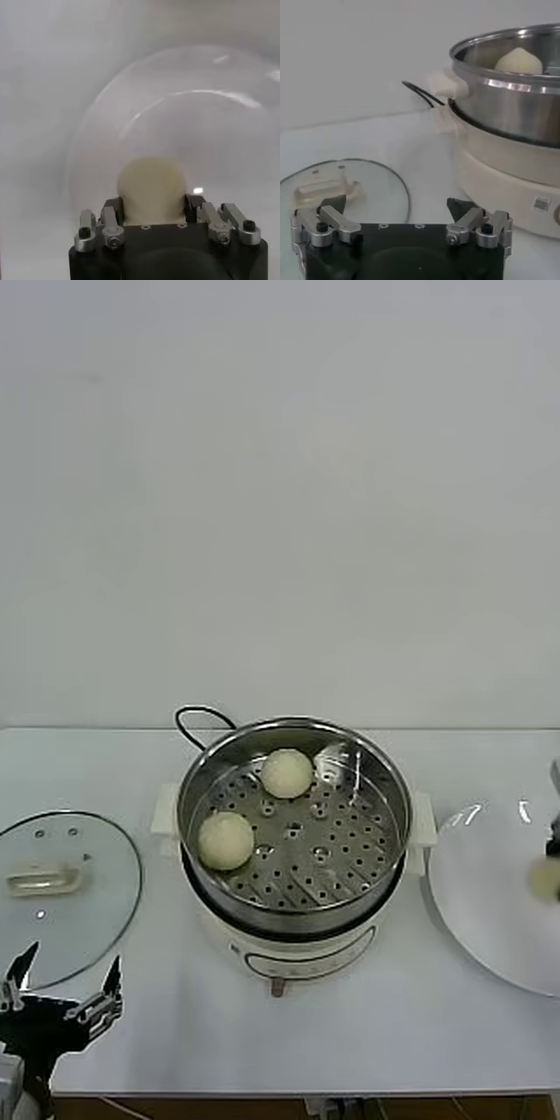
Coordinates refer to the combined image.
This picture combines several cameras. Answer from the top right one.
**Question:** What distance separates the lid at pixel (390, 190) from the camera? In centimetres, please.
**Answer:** 44.2 centimetres

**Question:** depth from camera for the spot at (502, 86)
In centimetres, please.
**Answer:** 28.3 centimetres

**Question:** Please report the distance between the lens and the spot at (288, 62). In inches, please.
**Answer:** 22.9 inches

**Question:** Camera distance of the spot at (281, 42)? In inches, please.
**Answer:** 21.9 inches

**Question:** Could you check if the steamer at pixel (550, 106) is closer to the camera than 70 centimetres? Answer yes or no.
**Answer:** yes

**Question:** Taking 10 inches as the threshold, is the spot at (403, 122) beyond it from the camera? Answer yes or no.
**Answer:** yes

